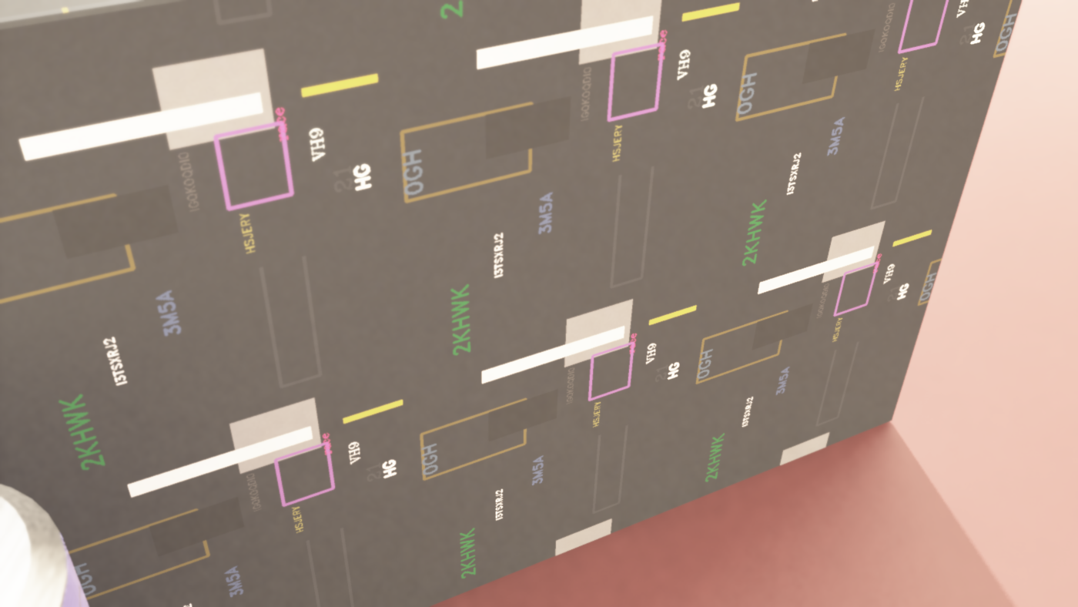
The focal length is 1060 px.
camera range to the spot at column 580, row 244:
25 cm.
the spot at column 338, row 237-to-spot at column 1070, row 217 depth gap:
26 cm.
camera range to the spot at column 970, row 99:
29 cm.
